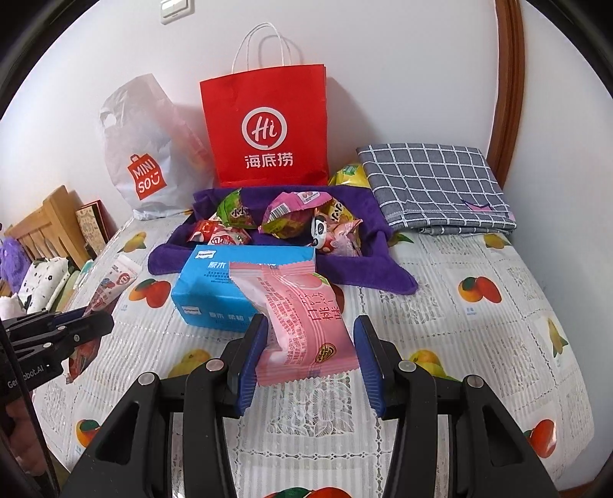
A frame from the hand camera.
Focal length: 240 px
Estimate the distance that separates the spot at pixel (293, 350) and the spot at pixel (255, 426). In centimeters, please. approx. 14.3 cm
How far off is the spot at pixel (255, 426) from whoever took this picture in centimeters? approx. 17.1 cm
Report the depth value at the spot at pixel (417, 198). In centimeters, please. approx. 39.8 cm
Which of these is closer to the viewer: the spot at pixel (379, 215) or the spot at pixel (309, 355)? the spot at pixel (309, 355)
